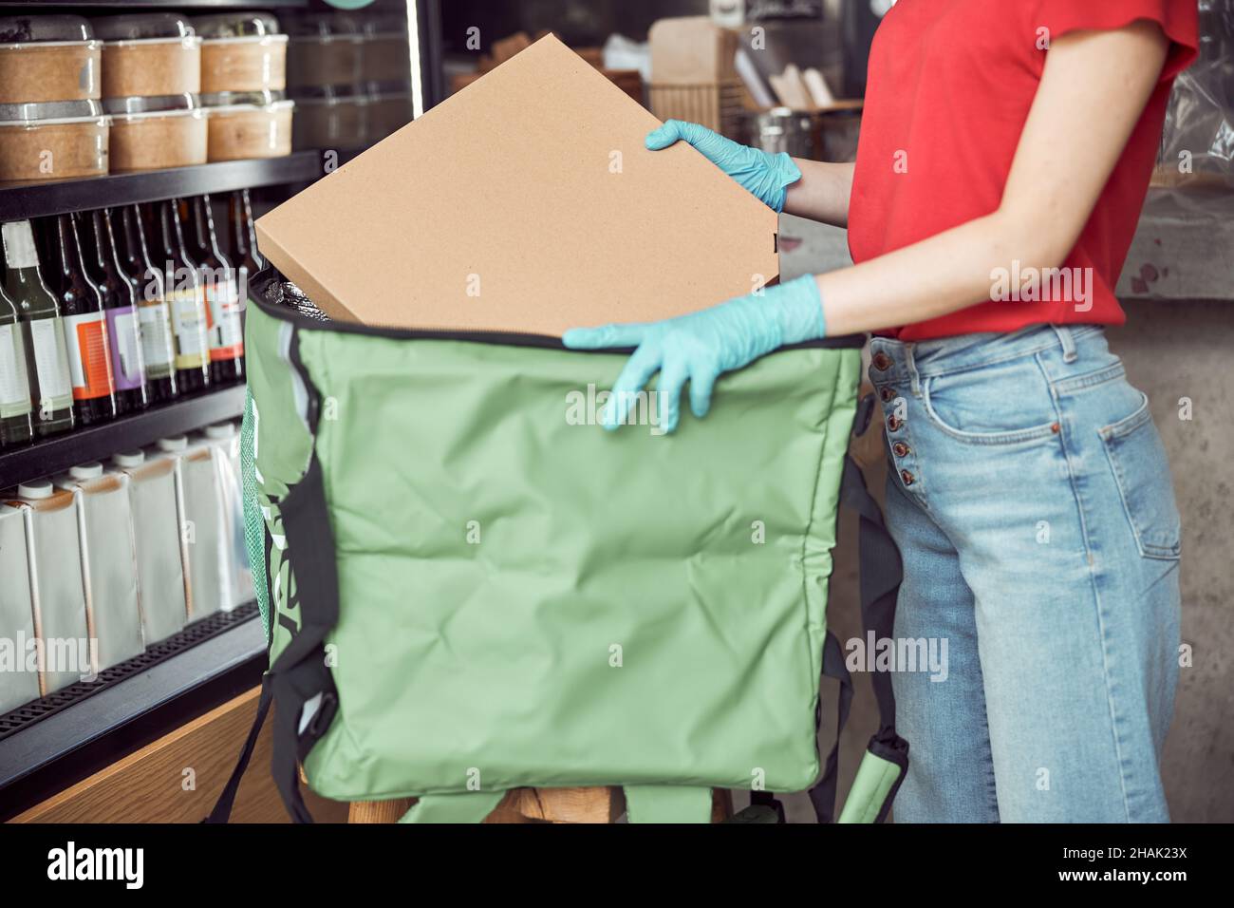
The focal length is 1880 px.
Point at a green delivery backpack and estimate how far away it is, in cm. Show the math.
Location: (550, 574)
Opposite edges: (248, 509), (889, 633)
Size in pixels = sqrt((889 - 248)^2 + (633 - 509)^2) = 653 px
Actual size ≈ 50.8 cm
Depth = focal length * actual size / size in pixels = 1880 * 50.8 / 653 = 146.3 cm
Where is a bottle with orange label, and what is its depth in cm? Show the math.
Location: (82, 325)
Opposite edges: (62, 217), (99, 422)
Size in pixels = sqrt((99 - 62)^2 + (422 - 217)^2) = 208 px
Actual size ≈ 23.3 cm
Depth = focal length * actual size / size in pixels = 1880 * 23.3 / 208 = 210.6 cm
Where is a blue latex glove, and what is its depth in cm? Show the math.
Location: (702, 346)
Opposite edges: (613, 386), (821, 304)
Size in pixels = sqrt((821 - 613)^2 + (386 - 304)^2) = 224 px
Actual size ≈ 17.1 cm
Depth = focal length * actual size / size in pixels = 1880 * 17.1 / 224 = 143.5 cm
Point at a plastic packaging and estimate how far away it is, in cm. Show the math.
Location: (107, 561)
Opposite edges: (93, 463), (120, 662)
Size in pixels = sqrt((120 - 93)^2 + (662 - 463)^2) = 201 px
Actual size ≈ 23.0 cm
Depth = focal length * actual size / size in pixels = 1880 * 23.0 / 201 = 215.1 cm
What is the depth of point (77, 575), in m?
2.105
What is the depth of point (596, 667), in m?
1.466
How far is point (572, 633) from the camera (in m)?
1.460
